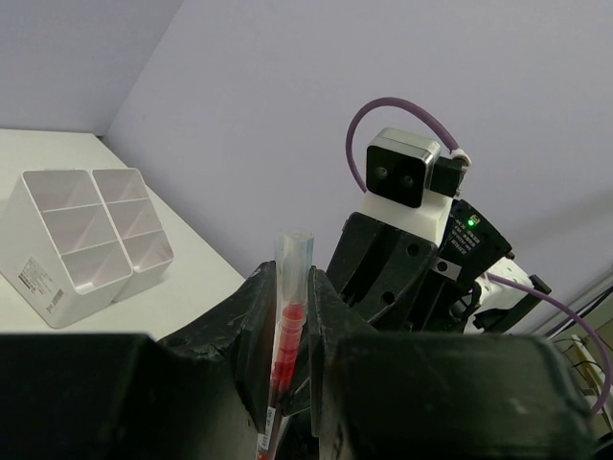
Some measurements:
1. Let me know the depth of the spot at column 356, row 59. Report lengths in inches.
approx. 28.5 inches
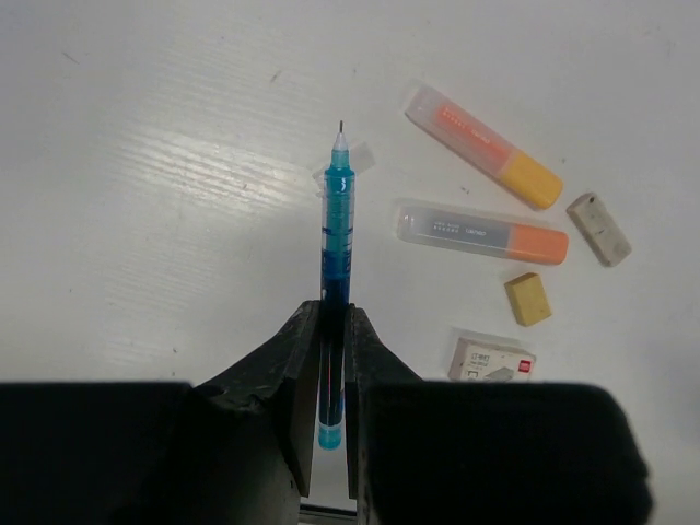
2. Let me know the depth of the spot at column 252, row 311. Report lengths in inches.
approx. 10.9 inches
